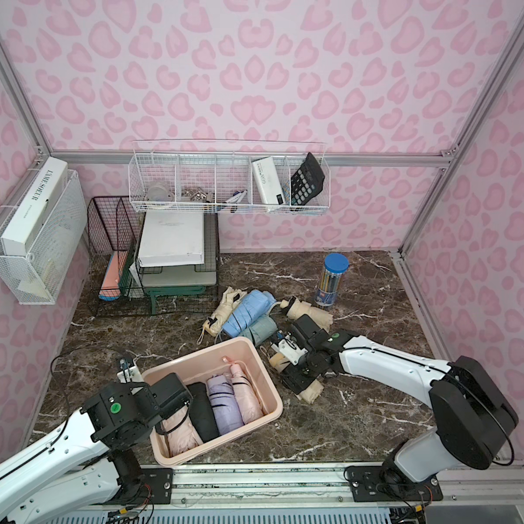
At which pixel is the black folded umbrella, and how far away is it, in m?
(204, 417), 0.814 m
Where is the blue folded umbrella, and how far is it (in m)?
(255, 304), 0.992 m
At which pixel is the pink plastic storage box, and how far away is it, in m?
(243, 351), 0.839 m
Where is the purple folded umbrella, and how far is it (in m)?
(228, 416), 0.815 m
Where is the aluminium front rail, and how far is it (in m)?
(310, 485), 0.761 m
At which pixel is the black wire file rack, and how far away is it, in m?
(141, 263), 0.900 m
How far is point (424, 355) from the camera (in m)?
0.960
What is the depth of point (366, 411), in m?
0.861
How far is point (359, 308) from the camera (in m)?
1.068
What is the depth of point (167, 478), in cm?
75.7
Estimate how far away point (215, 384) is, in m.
0.873
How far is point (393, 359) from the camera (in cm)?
54.0
